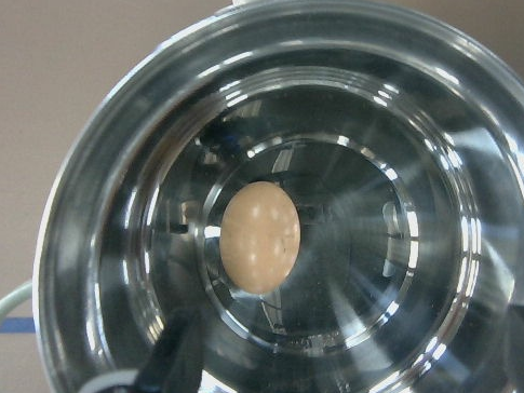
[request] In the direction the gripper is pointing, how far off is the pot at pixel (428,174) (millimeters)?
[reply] 134 millimeters.
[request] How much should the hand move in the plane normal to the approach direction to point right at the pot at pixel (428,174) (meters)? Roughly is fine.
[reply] Right 0.06 meters and up 0.02 meters.
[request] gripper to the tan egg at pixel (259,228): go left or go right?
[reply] Left.
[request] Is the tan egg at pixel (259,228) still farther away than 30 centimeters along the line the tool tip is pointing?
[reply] No.
